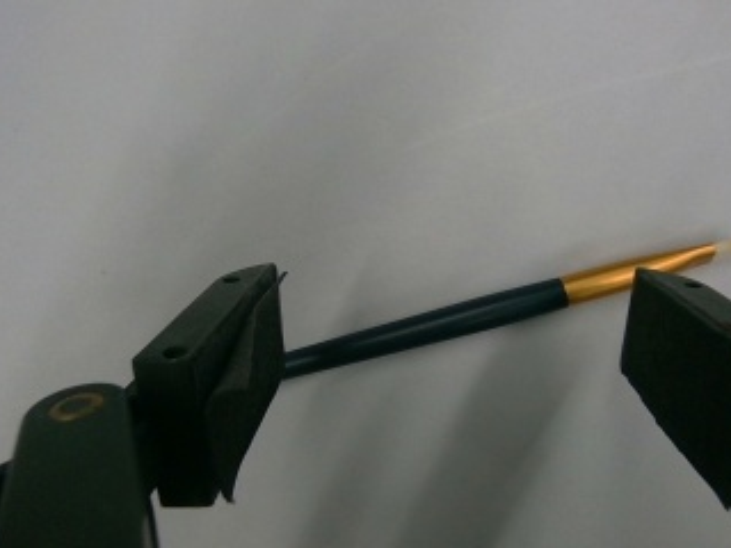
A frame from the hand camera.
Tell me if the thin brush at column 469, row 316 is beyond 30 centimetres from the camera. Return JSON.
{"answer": false}

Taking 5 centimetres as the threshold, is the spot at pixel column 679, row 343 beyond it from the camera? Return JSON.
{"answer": true}

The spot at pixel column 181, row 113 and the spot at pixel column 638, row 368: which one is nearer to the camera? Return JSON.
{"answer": "spot at pixel column 638, row 368"}

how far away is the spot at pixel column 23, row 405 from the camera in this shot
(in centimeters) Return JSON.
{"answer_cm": 14}

